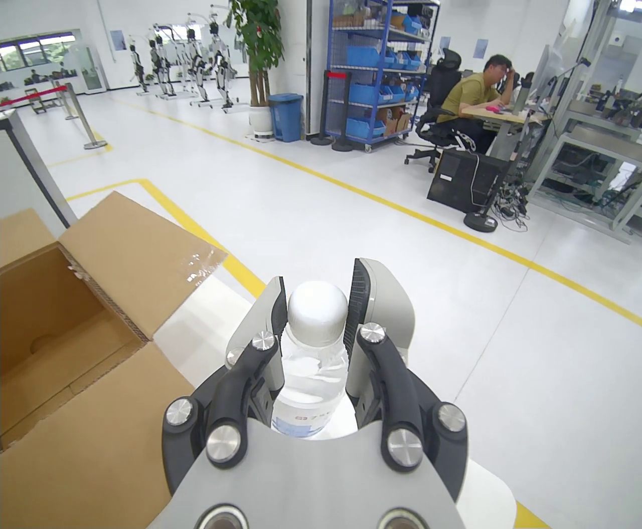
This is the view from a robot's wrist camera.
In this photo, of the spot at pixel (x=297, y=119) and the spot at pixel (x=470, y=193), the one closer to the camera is the spot at pixel (x=470, y=193).
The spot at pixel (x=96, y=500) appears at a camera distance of 0.15 m.
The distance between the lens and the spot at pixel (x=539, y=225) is 2.14 m.
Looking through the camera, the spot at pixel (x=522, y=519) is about 0.70 m away.
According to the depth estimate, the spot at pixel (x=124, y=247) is 0.32 m from the camera.
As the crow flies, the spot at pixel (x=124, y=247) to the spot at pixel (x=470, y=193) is 2.53 m.
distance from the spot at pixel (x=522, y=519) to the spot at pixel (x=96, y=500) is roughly 1.17 m
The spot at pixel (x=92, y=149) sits 2.91 m from the camera.
